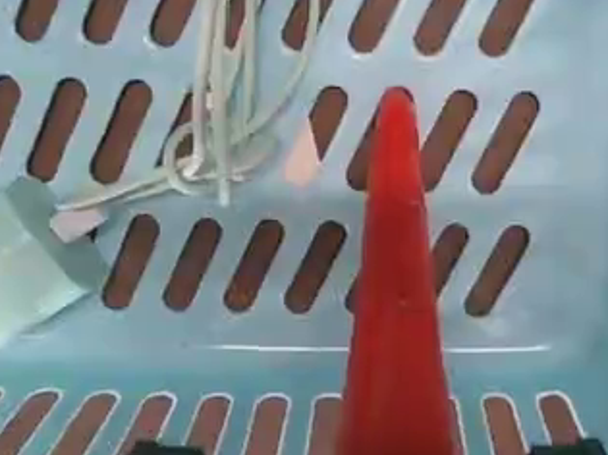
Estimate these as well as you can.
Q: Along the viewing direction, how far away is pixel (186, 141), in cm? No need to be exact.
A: 26 centimeters.
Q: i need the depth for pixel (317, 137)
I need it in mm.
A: 261 millimeters.
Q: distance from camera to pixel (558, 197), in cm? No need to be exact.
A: 26 centimeters.
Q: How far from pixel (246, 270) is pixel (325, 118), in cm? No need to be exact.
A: 6 centimeters.
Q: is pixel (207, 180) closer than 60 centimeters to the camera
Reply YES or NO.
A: YES.
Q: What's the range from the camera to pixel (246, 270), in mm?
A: 274 millimeters.
